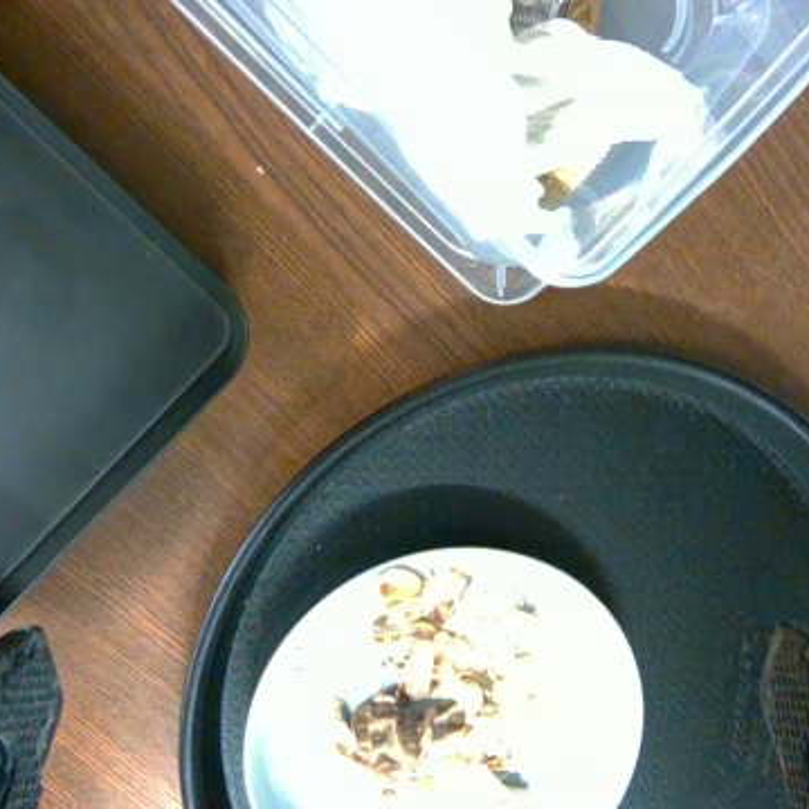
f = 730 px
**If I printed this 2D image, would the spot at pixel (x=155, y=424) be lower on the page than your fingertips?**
No

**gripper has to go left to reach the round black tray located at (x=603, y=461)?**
No

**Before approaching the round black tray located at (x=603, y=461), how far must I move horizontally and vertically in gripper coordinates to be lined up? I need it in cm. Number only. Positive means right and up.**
[8.7, -10.4]

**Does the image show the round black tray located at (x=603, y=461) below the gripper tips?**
No

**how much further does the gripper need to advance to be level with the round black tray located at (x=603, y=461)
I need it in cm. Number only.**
22.9

